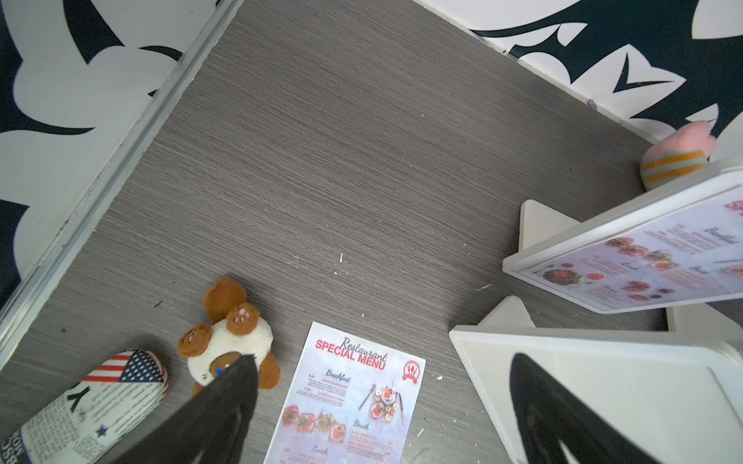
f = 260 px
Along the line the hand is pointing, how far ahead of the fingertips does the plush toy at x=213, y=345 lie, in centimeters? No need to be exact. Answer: About 10 centimeters
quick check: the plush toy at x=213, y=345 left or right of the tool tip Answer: Left
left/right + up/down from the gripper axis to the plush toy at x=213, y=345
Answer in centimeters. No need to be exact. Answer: Left by 15 centimeters and down by 11 centimeters
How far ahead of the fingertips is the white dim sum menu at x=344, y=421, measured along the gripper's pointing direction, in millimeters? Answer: About 94 millimeters
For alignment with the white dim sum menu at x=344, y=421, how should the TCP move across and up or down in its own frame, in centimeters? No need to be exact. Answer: Left by 4 centimeters and down by 21 centimeters
